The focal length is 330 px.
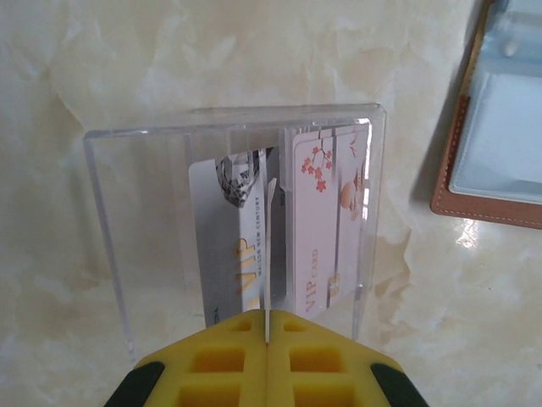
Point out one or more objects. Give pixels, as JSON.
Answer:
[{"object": "clear tray", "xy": [107, 222]}]

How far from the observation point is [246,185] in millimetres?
135

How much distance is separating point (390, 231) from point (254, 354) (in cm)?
13.9

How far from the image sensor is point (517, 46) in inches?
5.74

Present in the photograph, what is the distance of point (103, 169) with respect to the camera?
18.0 cm

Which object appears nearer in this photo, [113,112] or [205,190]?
[205,190]

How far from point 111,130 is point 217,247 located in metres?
0.092

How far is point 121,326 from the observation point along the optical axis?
215mm

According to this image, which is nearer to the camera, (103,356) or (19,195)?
(19,195)

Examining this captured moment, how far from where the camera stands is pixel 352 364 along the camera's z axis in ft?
0.209

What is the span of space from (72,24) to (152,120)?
0.183 ft

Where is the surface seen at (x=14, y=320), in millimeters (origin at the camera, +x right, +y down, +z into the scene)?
(-166, 75, 218)

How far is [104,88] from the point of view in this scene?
0.543 ft

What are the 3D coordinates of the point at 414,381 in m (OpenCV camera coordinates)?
(0.100, 0.118, 0.221)

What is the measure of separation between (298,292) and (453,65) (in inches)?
5.04

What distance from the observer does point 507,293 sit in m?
0.195

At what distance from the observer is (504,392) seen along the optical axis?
0.724ft
